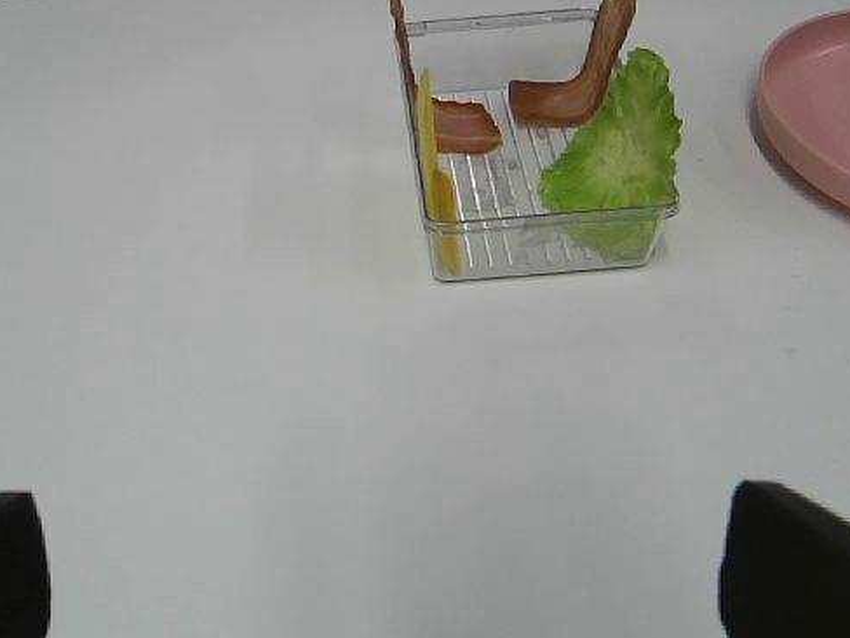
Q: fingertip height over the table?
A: The tips are 24.1cm up.
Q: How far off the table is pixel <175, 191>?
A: It's 0.0cm up.
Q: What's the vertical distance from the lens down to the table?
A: It's 35.4cm up.
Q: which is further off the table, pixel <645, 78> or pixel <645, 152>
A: Pixel <645, 78> is higher.
